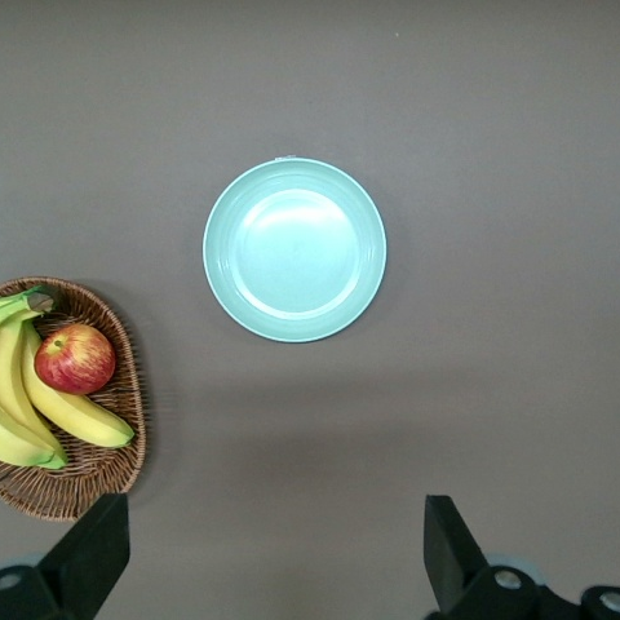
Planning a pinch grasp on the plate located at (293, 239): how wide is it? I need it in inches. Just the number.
7.7

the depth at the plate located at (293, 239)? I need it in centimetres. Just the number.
55.9

